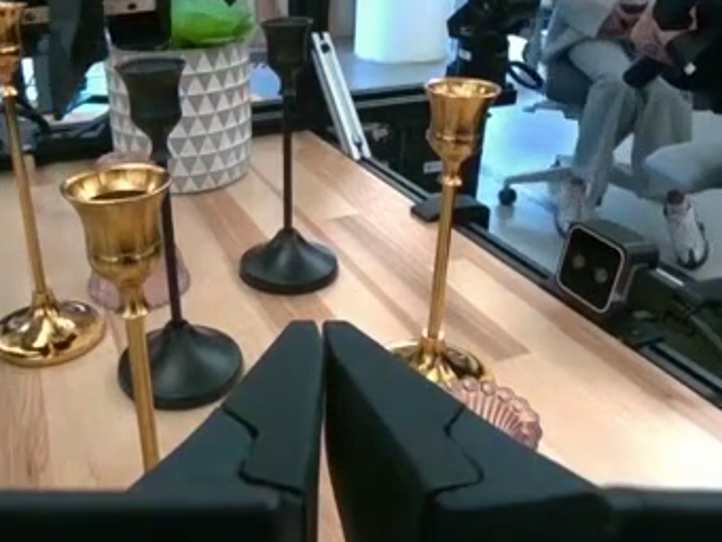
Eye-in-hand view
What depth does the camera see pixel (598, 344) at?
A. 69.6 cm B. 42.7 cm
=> B
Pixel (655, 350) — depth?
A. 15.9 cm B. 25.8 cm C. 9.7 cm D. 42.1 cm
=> D
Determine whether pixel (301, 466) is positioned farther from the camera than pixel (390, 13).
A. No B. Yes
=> A
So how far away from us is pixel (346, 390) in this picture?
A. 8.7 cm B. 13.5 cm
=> A
